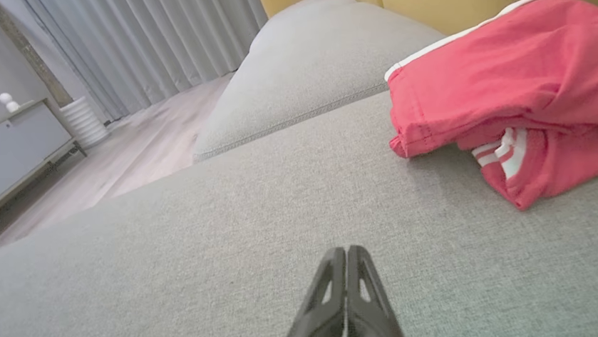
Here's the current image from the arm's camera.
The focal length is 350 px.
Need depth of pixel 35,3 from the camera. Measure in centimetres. 355.6 centimetres
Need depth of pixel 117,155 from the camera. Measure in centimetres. 257.9 centimetres
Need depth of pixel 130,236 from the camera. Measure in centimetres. 33.9 centimetres
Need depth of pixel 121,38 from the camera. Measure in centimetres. 367.3 centimetres
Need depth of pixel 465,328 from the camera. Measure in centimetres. 14.1 centimetres
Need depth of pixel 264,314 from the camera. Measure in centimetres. 19.2 centimetres
